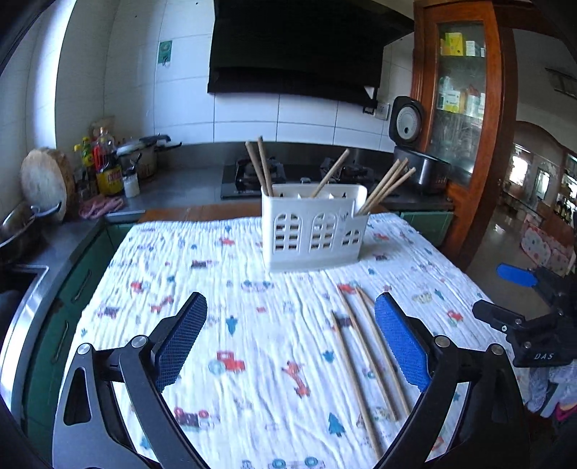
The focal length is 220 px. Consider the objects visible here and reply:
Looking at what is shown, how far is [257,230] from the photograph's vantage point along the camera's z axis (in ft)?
1.708

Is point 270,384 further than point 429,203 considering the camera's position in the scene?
No

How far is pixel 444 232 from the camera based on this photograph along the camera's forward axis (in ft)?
3.176

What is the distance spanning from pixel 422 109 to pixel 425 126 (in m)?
0.117

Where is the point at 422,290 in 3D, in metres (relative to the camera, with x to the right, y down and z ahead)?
(0.256, 0.108, 0.362)

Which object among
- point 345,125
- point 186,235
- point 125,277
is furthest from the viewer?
point 345,125

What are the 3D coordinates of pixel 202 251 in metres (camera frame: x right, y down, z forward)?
(-0.177, 0.036, 0.435)

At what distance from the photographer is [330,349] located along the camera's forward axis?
0.869ft

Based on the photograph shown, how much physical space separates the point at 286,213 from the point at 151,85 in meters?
1.087

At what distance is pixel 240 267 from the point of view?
1.329ft

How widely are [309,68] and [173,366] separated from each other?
116.3 cm

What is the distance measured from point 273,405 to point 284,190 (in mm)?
329

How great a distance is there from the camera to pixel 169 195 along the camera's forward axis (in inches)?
28.32

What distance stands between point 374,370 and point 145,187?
964 mm

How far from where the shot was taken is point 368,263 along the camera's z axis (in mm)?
438

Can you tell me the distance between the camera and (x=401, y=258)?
0.460 m

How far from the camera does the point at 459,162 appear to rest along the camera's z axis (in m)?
0.936

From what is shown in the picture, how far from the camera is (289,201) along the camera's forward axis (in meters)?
0.333

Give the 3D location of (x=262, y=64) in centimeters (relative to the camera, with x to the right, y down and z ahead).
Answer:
(-12.2, -77.7, 80.3)

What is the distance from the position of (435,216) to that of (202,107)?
1.253 m

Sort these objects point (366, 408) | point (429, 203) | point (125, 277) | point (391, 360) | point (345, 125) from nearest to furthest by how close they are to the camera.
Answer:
1. point (366, 408)
2. point (391, 360)
3. point (125, 277)
4. point (429, 203)
5. point (345, 125)

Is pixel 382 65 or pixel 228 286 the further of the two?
pixel 382 65

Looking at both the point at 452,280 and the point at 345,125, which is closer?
the point at 452,280
